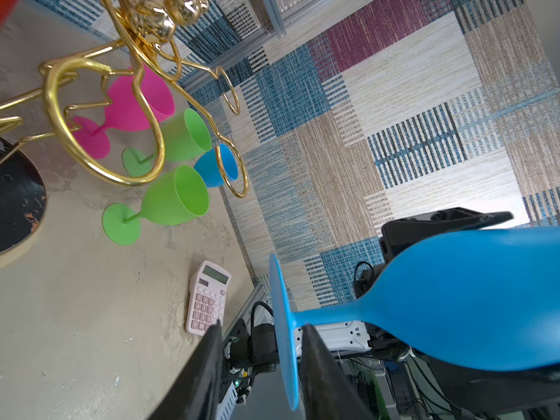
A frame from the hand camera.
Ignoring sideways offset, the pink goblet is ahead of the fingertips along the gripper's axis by 32.6 centimeters.
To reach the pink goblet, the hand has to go left.
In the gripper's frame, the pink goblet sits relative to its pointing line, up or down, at 3.7 centimeters up.
